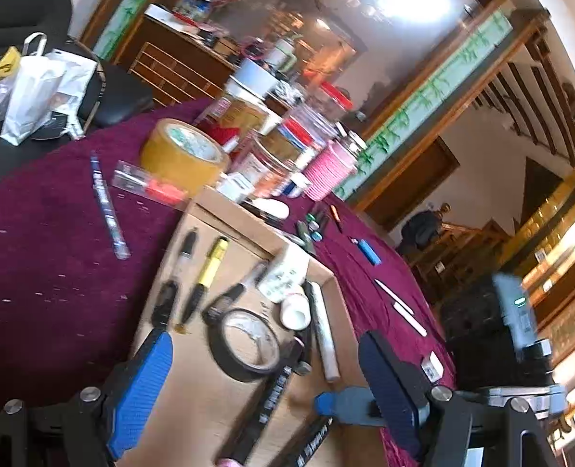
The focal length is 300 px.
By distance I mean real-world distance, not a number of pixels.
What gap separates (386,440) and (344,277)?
29.2cm

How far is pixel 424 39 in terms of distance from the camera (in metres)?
1.201

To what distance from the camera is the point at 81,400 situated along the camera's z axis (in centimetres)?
6.0

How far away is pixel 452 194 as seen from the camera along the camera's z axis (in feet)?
16.034

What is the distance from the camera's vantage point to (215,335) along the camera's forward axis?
0.208m

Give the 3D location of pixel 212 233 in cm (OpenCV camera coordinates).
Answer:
(-8.2, -0.1, 31.7)

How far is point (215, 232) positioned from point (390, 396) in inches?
10.66

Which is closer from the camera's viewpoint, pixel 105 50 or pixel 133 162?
pixel 133 162

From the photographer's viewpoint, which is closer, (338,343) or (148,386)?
(148,386)

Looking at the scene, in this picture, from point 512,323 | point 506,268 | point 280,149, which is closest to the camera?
point 512,323

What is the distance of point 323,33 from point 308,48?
11.3 cm

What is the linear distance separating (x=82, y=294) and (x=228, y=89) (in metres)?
0.416

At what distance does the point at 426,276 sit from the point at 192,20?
3.638 meters

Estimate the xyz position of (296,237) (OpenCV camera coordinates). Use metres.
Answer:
(0.014, 0.006, 0.466)

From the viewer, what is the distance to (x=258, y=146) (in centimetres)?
40.7

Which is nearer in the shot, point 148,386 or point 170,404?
point 148,386

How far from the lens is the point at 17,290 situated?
0.123 metres

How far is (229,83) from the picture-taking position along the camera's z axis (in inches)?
18.11

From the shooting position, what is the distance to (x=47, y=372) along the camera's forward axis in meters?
0.109

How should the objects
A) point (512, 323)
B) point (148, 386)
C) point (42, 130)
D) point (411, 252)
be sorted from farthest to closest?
point (411, 252), point (42, 130), point (512, 323), point (148, 386)

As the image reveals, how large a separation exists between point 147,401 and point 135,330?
0.113m

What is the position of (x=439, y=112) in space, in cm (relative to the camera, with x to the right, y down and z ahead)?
(82.7, -65.8, 135.8)

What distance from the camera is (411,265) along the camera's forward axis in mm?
3575
